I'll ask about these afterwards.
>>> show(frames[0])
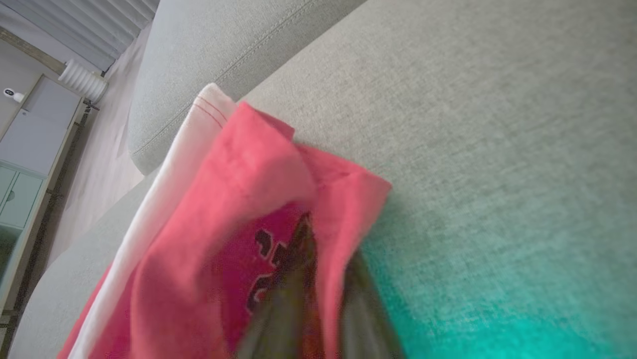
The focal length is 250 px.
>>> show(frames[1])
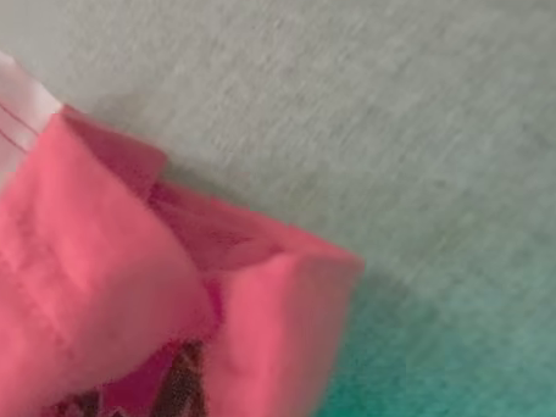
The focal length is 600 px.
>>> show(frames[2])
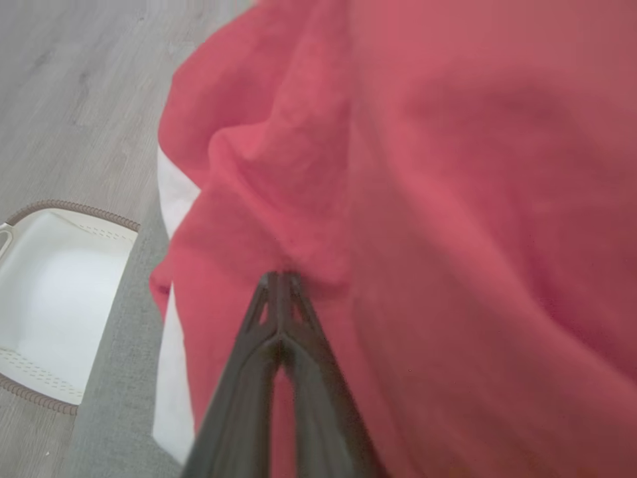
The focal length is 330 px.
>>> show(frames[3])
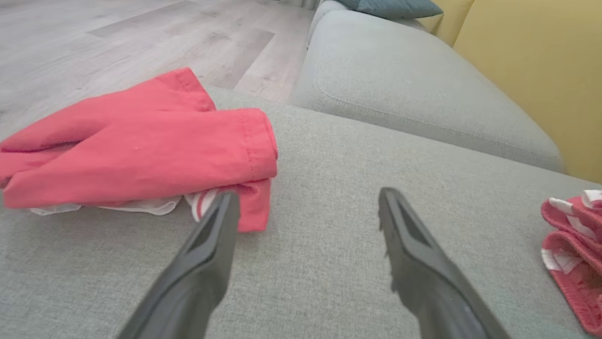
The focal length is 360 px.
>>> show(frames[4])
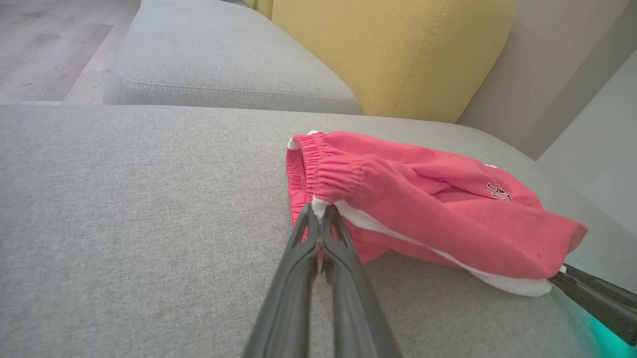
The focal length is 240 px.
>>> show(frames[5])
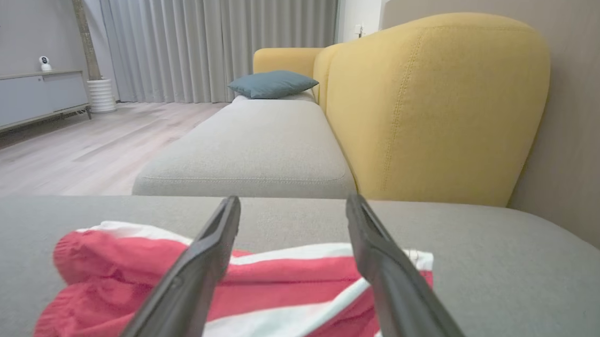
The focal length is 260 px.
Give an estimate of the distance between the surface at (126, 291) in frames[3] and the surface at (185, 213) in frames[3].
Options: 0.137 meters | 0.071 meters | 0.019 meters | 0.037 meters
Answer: 0.071 meters
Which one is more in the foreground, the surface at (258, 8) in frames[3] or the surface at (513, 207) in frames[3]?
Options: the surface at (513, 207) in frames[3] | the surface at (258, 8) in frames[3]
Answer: the surface at (513, 207) in frames[3]
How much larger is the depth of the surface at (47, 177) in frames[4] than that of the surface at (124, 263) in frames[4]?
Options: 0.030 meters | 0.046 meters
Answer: 0.030 meters
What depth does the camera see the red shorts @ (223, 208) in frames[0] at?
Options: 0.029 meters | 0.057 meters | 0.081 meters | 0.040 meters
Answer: 0.081 meters
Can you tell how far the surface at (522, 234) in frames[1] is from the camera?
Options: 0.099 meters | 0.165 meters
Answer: 0.099 meters
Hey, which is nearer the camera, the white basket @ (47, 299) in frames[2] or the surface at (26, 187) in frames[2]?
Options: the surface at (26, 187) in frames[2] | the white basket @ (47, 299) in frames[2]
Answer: the white basket @ (47, 299) in frames[2]
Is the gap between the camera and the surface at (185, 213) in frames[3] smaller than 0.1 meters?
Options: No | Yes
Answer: No
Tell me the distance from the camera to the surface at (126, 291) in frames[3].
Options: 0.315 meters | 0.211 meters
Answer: 0.211 meters
